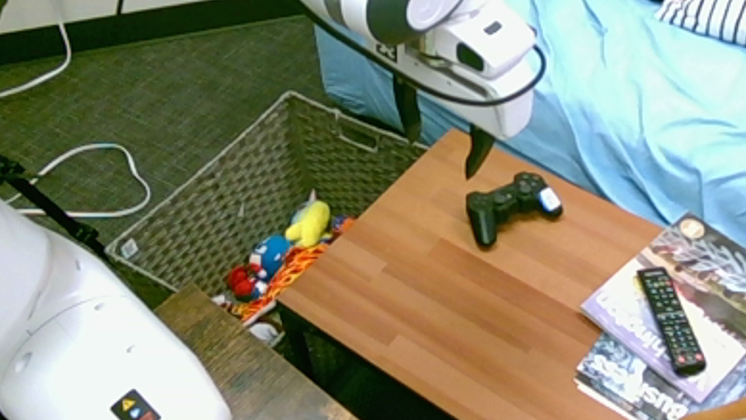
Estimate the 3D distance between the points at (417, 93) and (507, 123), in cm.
14.7
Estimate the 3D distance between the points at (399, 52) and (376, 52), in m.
0.039
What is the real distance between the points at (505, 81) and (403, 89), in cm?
16.5
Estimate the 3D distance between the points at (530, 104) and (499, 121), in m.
0.035
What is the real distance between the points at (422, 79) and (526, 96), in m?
0.118
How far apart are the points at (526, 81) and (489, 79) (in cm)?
4.0
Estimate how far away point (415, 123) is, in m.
0.854
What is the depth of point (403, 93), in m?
0.825
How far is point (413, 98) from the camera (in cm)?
82.5
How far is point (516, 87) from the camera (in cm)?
69.9
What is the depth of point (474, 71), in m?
0.695
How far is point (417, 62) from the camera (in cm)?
76.5
